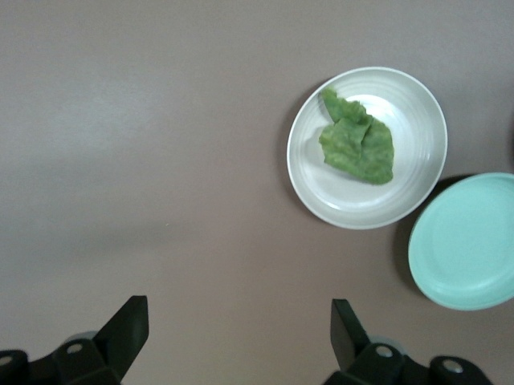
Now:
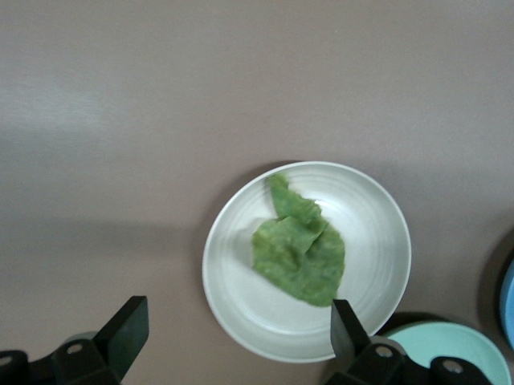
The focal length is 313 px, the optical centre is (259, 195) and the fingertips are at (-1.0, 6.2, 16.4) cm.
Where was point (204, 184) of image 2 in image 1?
[273, 113]
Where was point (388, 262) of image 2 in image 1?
[428, 138]
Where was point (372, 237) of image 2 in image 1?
[411, 121]
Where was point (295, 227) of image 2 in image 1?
[349, 124]
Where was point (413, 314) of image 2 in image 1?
[457, 177]
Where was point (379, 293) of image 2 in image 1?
[426, 164]
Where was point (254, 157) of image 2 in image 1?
[305, 81]
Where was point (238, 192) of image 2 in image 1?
[300, 110]
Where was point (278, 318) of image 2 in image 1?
[350, 199]
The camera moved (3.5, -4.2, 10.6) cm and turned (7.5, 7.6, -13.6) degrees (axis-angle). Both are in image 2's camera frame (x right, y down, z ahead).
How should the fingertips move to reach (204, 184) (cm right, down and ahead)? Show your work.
In image 1: (273, 113)
Lens distortion: small
With the camera's turn undone = (273, 113) rotated by (-7.5, -7.6, 13.6) degrees = (246, 156)
Parallax in x = 246 − 204 = 42 px
Pixels from centre = 246 − 259 = -13 px
Depth = (focal length × move right − pixels from centre × move ahead) / parallax = (313 × 3.5 − (-13) × 10.6) / 42 = (1095.5 − (-137.8)) / 42 = 1233.3 / 42 = 29.4 cm
Right of the camera = (x − centre x) × depth / focal length = (204 − 259) × 29.4 / 313 = -5.2 cm
Down from the camera = (y − centre y) × depth / focal length = (184 − 195) × 29.4 / 313 = -1.0 cm
From the fingertips = (right, down, depth) − fingertips = (-5.2, -1.0, 29.4) − (-1.0, 6.2, 16.4) = (-4.2, -7.2, 13.0) cm
Between the fingers? no
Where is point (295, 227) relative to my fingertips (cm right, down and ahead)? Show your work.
In image 1: (349, 124)
Lens distortion: small
With the camera's turn undone = (349, 124) rotated by (-7.5, -7.6, 13.6) degrees = (313, 184)
Parallax in y = 184 − 227 = -43 px
Pixels from centre = 184 − 195 = -11 px
Depth = (focal length × move down − pixels from centre × move ahead) / parallax = (313 × (-4.2) − (-11) × 10.6) / (-43) = (-1314.6 − (-116.6)) / (-43) = -1198 / (-43) = 27.9 cm
Right of the camera = (x − centre x) × depth / focal length = (295 − 259) × 27.9 / 313 = 3.2 cm
Down from the camera = (y − centre y) × depth / focal length = (227 − 195) × 27.9 / 313 = 2.9 cm
From the fingertips = (right, down, depth) − fingertips = (3.2, 2.9, 27.9) − (-1.0, 6.2, 16.4) = (4.2, -3.3, 11.5) cm
Between the fingers? no
